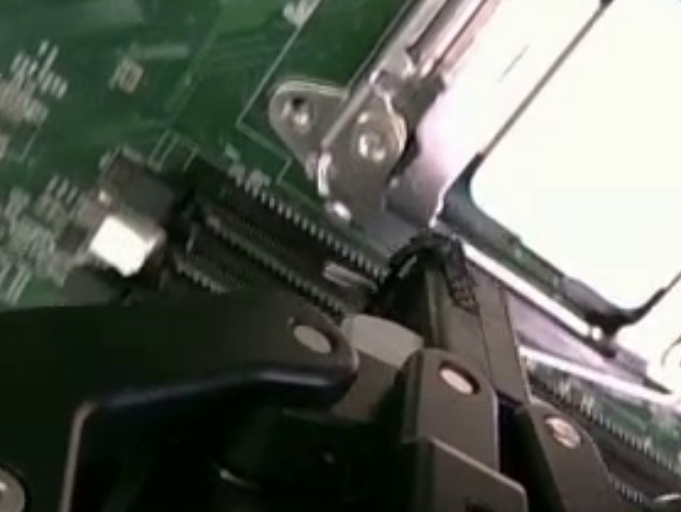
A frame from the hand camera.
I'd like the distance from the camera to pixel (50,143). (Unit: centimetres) 16.9 cm
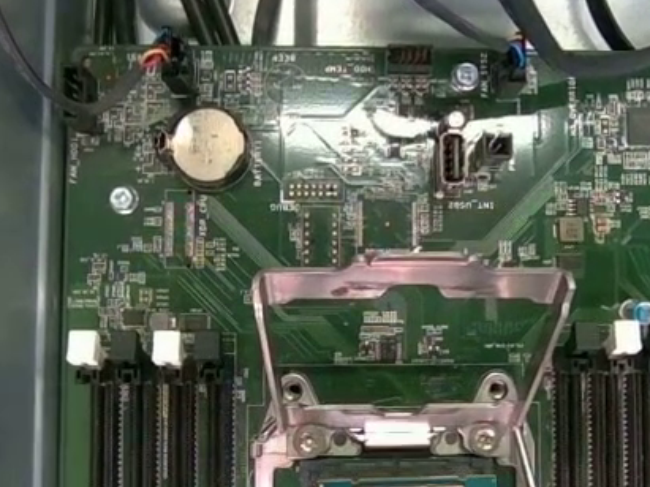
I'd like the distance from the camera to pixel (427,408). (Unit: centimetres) 16.5 cm
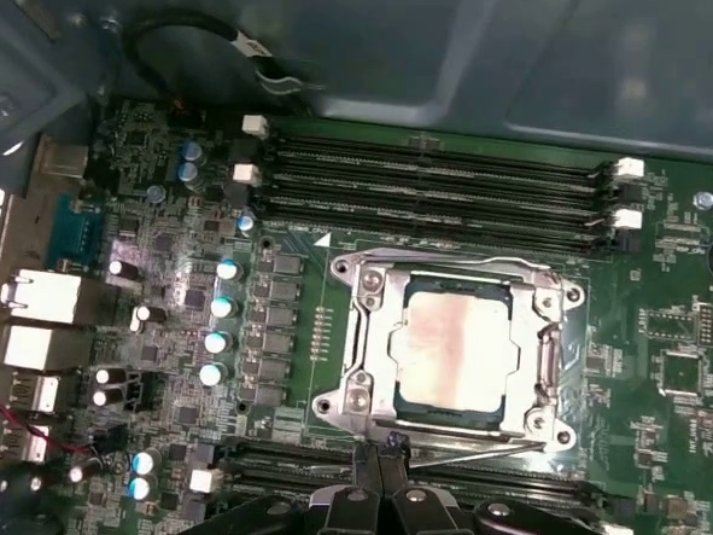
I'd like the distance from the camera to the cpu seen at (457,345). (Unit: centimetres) 18.4 cm
